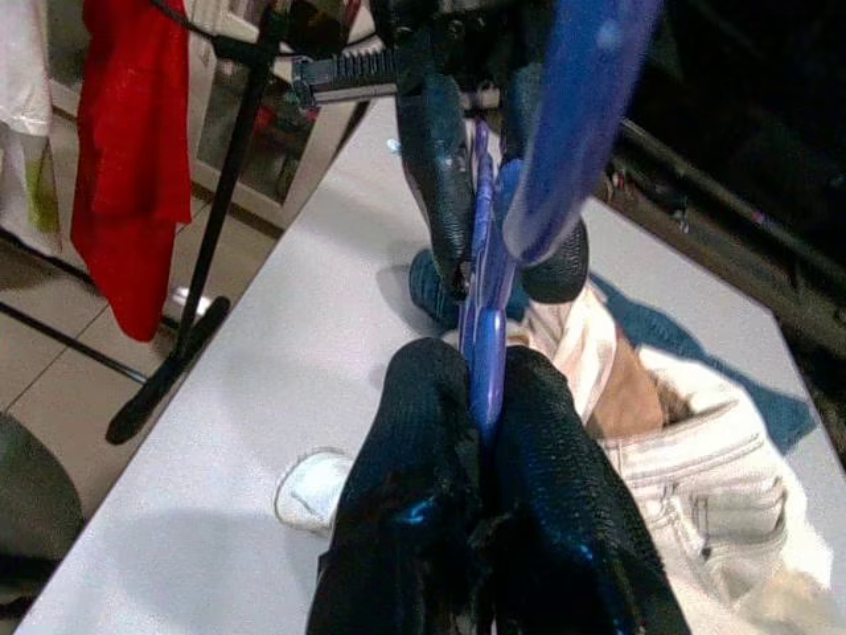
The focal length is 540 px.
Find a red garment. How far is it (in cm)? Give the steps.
Pixel: (132, 158)
Opposite edges: (76, 167), (190, 173)
Span in pixels = √((190 - 76)² + (173 - 167)²) = 114 px
Physical span ≈ 15.3 cm
Distance from the camera = focal length × physical span / span in pixels = 540 × 15.3 / 114 = 72.5 cm
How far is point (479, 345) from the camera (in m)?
0.078
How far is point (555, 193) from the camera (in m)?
0.053
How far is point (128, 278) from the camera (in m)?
0.852
